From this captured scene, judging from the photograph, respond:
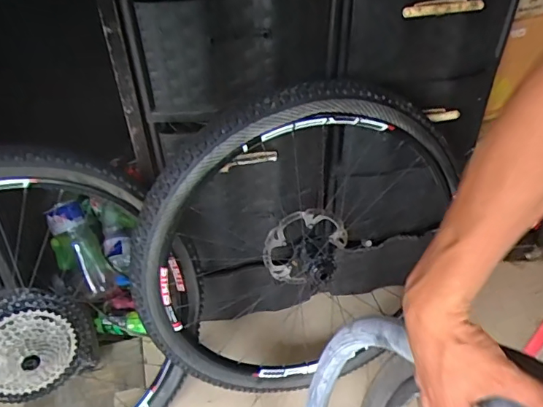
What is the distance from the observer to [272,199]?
98.0 cm

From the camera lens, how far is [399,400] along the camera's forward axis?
68.2 centimetres

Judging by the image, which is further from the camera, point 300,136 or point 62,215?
point 62,215

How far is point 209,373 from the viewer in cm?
97.4

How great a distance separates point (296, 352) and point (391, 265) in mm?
330

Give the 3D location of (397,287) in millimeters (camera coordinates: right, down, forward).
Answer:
(324, 217, 1249)

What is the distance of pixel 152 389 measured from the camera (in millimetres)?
995

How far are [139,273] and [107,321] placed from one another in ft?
1.518

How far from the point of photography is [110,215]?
1208 mm

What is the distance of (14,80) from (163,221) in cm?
51.4

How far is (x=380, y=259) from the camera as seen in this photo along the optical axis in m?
1.224

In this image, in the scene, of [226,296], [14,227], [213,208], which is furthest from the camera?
[226,296]

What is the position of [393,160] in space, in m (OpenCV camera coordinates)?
(0.237, -0.083, 0.944)

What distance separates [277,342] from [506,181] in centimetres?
88.2

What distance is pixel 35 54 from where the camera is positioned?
0.926m

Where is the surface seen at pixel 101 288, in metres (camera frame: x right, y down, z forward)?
(-0.413, 0.207, 1.179)

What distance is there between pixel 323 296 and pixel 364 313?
110 mm

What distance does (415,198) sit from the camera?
3.278 ft

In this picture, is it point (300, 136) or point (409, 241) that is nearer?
point (300, 136)

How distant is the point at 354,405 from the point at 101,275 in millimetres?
667

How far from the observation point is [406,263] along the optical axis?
1.261 m

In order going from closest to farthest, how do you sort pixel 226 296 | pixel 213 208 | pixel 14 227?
pixel 14 227, pixel 213 208, pixel 226 296

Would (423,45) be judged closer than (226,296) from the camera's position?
Yes
